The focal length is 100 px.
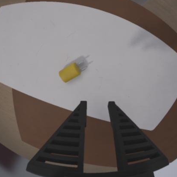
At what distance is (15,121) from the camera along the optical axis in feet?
5.478

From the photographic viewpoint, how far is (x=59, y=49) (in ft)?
0.577

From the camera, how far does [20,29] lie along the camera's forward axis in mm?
157

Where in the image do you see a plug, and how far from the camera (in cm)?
[70, 72], 17.0 cm

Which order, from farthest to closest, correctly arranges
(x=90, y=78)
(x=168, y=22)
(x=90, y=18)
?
1. (x=168, y=22)
2. (x=90, y=78)
3. (x=90, y=18)

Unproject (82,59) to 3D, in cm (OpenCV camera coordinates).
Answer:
(-1.1, -5.6, 18.2)

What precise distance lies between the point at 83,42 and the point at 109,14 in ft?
0.246

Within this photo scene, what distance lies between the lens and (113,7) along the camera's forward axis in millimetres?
135

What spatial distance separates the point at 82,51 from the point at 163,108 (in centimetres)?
25.6

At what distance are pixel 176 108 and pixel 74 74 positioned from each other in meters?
0.316

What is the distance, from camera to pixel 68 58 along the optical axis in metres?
0.183

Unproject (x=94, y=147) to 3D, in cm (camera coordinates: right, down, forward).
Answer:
(2.1, 20.7, 30.3)

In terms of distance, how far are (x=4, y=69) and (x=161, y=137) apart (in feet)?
1.903

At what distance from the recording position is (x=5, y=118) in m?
1.719

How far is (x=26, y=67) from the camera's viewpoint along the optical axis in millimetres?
196

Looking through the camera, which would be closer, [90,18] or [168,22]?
[90,18]

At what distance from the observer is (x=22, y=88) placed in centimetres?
22.0

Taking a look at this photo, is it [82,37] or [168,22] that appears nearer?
[82,37]
